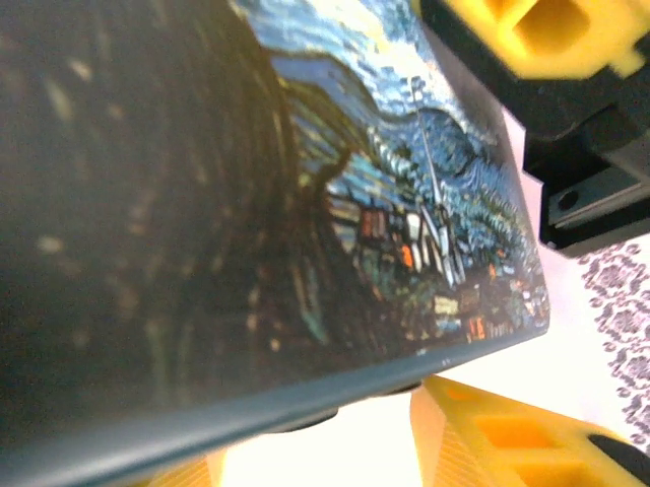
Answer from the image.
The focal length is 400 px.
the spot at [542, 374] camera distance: 0.39 m.
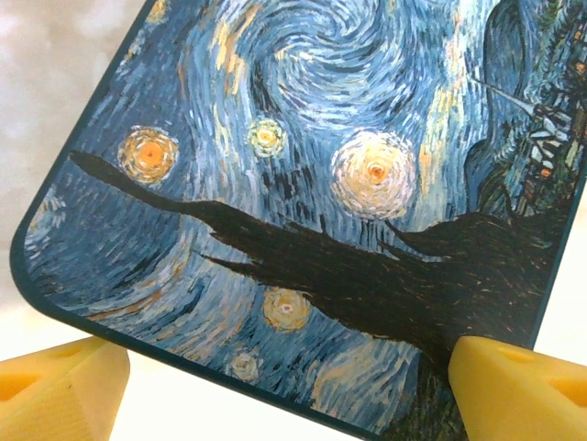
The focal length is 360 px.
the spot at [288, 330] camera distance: 0.08 m.
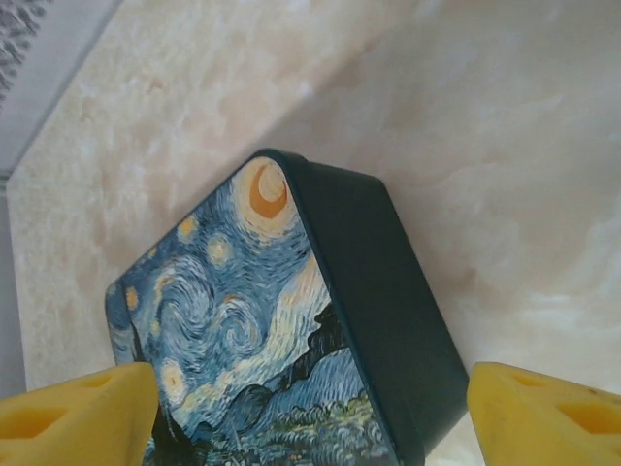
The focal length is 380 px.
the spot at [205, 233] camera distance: 0.17 m.
